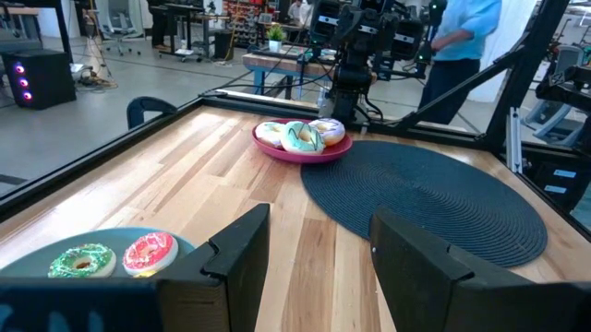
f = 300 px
<question>Where do I need to move, side to side and up and down, to be pointing at the donut near column 87, row 261, in m? Leave out the unit. Positive means right and up.</question>
<answer>[-0.204, -0.118]</answer>
<question>how far ahead along the gripper direction is the donut near column 87, row 261
[m] Leave out the unit.</question>
<answer>0.130</answer>
